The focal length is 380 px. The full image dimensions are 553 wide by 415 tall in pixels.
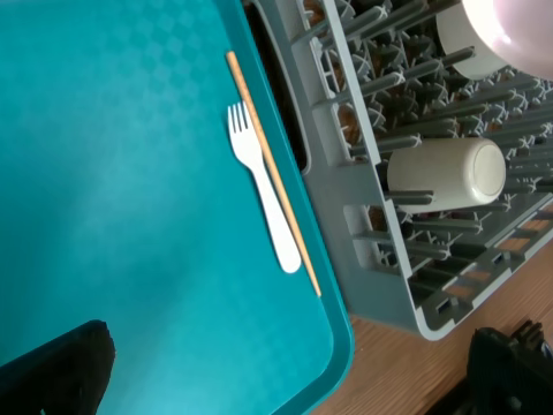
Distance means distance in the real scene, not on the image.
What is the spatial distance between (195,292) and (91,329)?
23.0cm

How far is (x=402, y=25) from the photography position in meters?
0.386

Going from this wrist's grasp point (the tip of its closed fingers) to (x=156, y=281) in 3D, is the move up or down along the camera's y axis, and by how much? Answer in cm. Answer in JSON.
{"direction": "down", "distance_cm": 2.5}

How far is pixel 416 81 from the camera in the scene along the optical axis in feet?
1.329

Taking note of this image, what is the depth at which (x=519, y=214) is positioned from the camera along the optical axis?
0.445m

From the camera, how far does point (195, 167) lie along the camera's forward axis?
31.1 cm

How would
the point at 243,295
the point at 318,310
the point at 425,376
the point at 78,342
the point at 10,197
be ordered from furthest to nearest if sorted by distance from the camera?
1. the point at 425,376
2. the point at 318,310
3. the point at 243,295
4. the point at 10,197
5. the point at 78,342

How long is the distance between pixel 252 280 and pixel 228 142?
12.4 cm

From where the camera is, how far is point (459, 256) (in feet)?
1.380

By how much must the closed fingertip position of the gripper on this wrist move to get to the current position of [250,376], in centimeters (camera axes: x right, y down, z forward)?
(-2.6, 11.9, 24.5)

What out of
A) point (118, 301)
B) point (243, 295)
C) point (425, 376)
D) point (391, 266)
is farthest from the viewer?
point (425, 376)

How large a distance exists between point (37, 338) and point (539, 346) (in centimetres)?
64.5

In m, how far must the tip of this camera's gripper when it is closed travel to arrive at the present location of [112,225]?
0.226

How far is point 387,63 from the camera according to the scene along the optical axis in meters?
0.383

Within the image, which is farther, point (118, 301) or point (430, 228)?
point (430, 228)

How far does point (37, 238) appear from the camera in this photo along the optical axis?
0.261 m

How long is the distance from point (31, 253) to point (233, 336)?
168 millimetres

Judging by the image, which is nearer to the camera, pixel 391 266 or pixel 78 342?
pixel 78 342

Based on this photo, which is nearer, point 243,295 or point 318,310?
point 243,295

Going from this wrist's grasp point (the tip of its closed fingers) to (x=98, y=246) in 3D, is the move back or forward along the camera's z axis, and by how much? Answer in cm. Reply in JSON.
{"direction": "forward", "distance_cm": 18.4}

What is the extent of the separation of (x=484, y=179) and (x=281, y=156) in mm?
176

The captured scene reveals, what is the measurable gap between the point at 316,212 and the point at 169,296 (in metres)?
0.149

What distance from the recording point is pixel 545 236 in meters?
0.393

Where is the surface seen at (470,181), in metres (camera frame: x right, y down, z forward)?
(0.162, -0.022, 0.305)

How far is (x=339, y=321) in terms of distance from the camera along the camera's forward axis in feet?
1.238

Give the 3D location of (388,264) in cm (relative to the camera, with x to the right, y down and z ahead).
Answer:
(9.7, 4.9, 32.1)

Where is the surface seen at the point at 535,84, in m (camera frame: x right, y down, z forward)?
(0.350, -0.166, 0.489)
